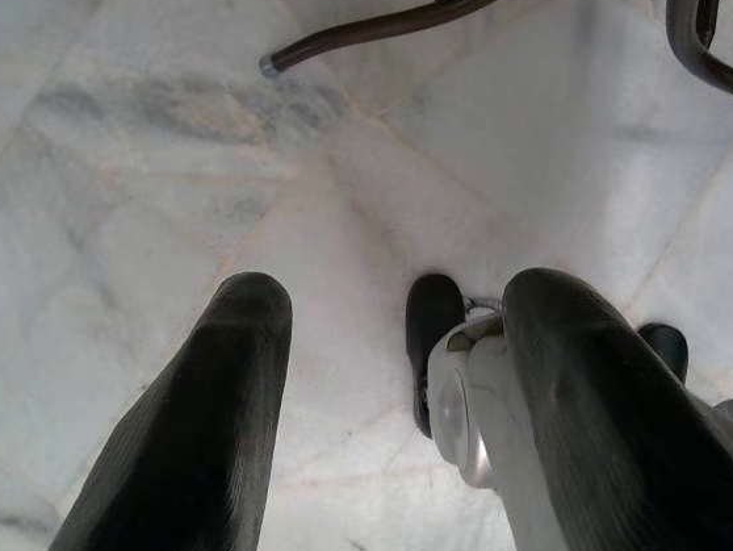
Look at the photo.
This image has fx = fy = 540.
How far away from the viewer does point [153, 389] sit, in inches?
About 3 inches.
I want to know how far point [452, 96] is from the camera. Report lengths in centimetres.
About 63 centimetres.
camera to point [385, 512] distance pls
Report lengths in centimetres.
About 65 centimetres.
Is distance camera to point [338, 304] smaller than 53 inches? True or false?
True.
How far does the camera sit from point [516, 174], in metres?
About 0.63 metres.
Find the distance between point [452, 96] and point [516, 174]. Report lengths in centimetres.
About 12 centimetres.
